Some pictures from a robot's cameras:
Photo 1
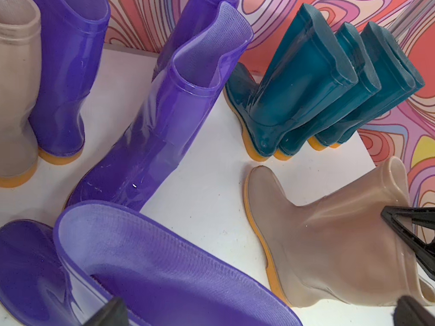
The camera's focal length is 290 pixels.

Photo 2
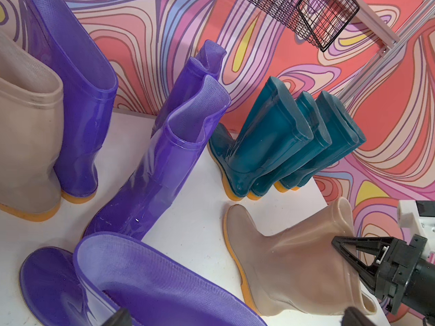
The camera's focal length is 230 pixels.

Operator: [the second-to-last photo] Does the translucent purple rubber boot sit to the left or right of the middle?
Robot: Left.
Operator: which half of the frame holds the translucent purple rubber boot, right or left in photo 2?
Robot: Left.
